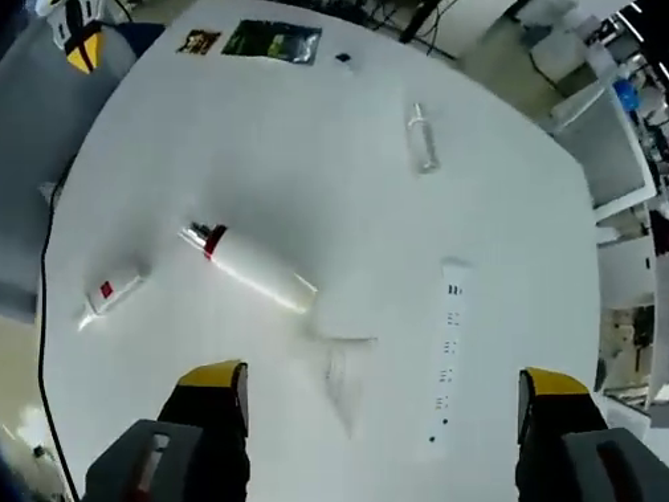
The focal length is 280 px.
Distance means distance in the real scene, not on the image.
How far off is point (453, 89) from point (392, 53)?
14.5 centimetres

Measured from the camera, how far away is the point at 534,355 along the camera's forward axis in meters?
0.40

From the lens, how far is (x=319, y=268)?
0.32 meters

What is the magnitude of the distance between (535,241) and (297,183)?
0.46 metres

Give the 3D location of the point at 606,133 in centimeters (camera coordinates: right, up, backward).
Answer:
(87.7, 39.6, -53.1)

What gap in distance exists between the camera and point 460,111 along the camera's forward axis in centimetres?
45.1

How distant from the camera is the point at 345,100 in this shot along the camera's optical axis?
1.241 feet

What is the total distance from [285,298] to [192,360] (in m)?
0.13

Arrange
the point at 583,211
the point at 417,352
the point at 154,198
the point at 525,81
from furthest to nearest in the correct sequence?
the point at 525,81
the point at 583,211
the point at 417,352
the point at 154,198

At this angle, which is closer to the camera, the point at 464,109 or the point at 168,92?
the point at 168,92

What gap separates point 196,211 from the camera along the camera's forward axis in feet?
0.97

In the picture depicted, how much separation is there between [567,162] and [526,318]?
529mm

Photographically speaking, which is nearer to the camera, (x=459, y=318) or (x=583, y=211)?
(x=459, y=318)

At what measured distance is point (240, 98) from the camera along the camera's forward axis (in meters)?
0.33

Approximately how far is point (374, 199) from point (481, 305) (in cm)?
22.9

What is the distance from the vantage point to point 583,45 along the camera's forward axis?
1479 millimetres

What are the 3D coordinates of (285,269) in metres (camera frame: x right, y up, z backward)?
(-0.049, -0.019, -0.277)

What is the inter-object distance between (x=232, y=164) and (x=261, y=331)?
197 millimetres

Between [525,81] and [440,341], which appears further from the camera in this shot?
[525,81]

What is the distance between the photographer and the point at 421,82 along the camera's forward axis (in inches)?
17.14

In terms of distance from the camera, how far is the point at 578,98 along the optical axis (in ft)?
5.33

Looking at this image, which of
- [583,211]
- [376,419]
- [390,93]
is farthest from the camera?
[583,211]

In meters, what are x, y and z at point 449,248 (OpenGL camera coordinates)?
(0.166, 0.003, -0.380)
